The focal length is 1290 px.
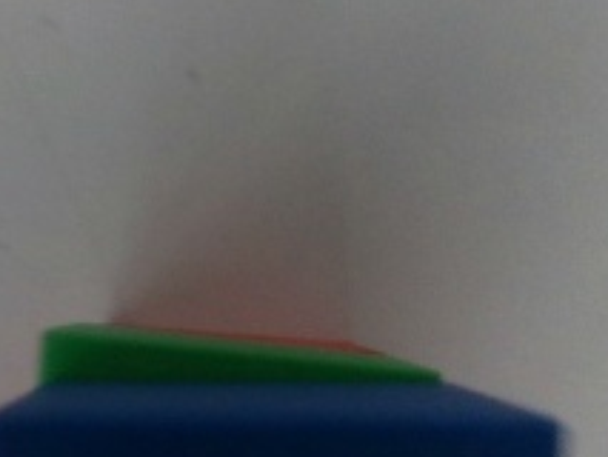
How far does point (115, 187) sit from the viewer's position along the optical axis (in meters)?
0.253

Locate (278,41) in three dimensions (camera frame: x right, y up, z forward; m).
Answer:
(-0.005, 0.037, 0.260)

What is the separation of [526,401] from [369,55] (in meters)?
0.074

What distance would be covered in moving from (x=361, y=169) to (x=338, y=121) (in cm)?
1.1

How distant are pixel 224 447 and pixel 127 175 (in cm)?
11.1

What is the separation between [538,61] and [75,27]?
91mm

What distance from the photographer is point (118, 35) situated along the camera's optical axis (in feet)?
0.837

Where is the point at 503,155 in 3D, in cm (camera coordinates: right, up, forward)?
(3.8, 1.4, 26.4)

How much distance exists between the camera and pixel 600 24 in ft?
0.880

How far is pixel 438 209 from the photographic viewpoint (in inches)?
10.31

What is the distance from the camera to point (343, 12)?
0.859 ft

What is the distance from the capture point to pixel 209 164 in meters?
0.256

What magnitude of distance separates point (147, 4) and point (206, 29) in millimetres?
13

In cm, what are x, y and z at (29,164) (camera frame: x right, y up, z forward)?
(-5.4, 1.3, 25.1)

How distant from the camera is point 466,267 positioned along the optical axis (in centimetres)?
26.2

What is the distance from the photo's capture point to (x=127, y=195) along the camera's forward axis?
253 mm

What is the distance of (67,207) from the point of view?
25.1 cm
